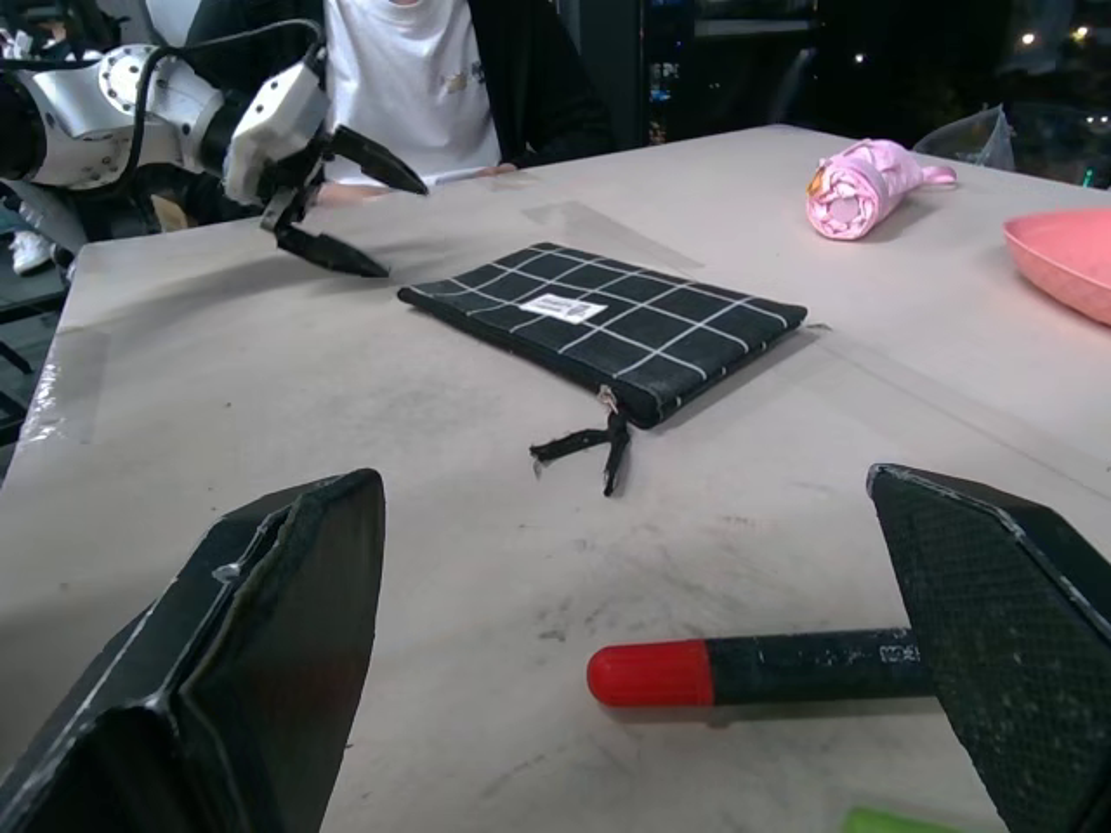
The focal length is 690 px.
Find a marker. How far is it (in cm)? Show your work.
Pixel: (839, 663)
Opposite edges: (758, 637), (761, 701)
Apparent span = √((761 − 758)² + (701 − 637)²) = 64 px
Physical span ≈ 1.7 cm
Distance = focal length × physical span / apparent span = 690 × 1.7 / 64 = 18.3 cm
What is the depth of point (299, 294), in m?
0.474
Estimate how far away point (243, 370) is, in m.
0.388
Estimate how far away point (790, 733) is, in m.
0.185
